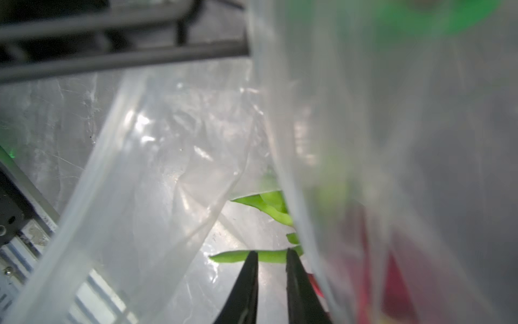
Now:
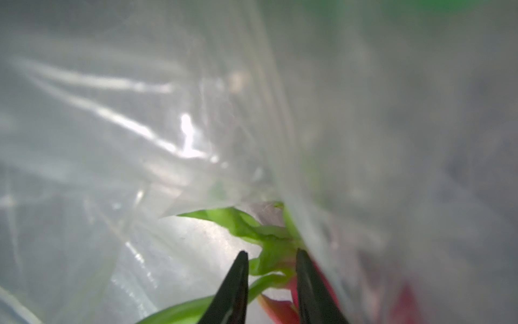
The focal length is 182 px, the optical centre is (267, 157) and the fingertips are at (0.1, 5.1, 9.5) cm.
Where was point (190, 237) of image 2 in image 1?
[239, 218]
